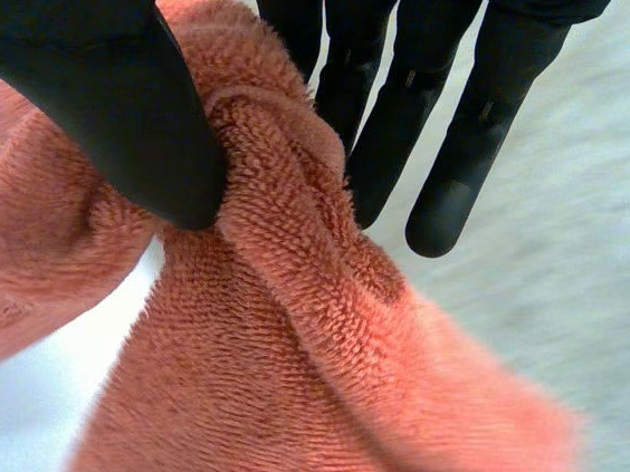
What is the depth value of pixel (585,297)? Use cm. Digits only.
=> 54.3
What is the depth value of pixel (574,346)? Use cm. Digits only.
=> 53.5
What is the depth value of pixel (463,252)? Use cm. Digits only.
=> 59.9
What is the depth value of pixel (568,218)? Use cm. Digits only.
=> 56.9
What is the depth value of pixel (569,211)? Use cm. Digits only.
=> 57.1
